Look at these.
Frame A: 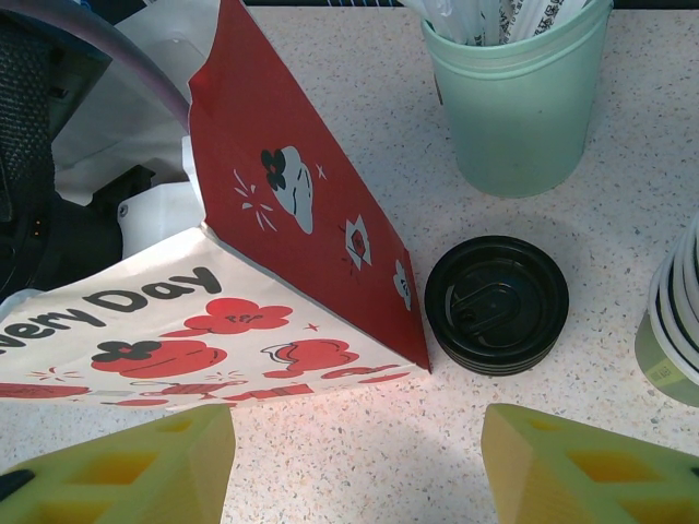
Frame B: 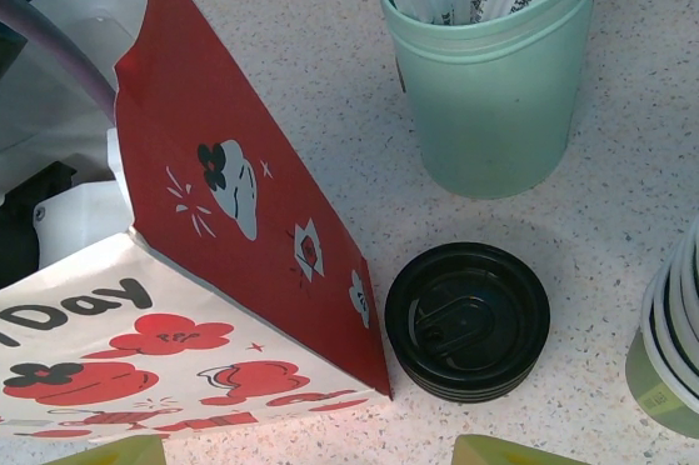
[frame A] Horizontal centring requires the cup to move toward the left.
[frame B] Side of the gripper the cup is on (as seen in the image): right
